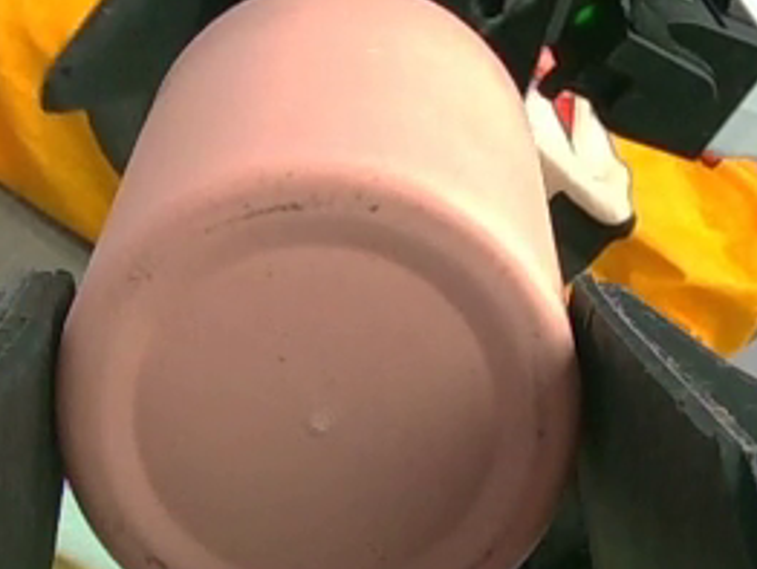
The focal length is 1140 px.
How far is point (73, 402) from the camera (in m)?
0.127
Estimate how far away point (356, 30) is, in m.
0.157
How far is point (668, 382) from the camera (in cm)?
10.2
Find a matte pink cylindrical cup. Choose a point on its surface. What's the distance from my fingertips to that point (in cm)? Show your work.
Where the fingertips would meet: pixel (320, 289), depth ~ 14.9 cm
Matte pink cylindrical cup: pixel (316, 397), depth ~ 12.6 cm
Forward = object depth - fingertip depth = 12.6 - 14.9 = -2.3 cm
Right of the fingertips ~ 0.0 cm
Down from the fingertips ~ 0.9 cm
Distance = sqrt(forward**2 + right**2 + down**2) = sqrt((-2.3)**2 + 0.0**2 + 0.9**2) = 2.5 cm
